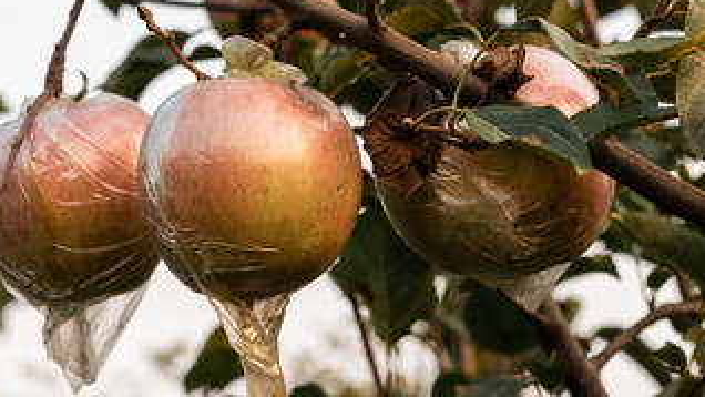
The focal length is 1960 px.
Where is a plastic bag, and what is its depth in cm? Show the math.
Pixel: (72, 225)
Edge pixels: (63, 100), (80, 387)
Size in the image = √((80 - 63)² + (387 - 100)²) = 288 px
Actual size ≈ 11.5 cm
Depth = focal length × actual size / size in the image = 1960 × 11.5 / 288 = 78.3 cm
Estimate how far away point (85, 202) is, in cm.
77.8
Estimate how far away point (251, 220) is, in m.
0.703
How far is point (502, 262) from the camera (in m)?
0.750
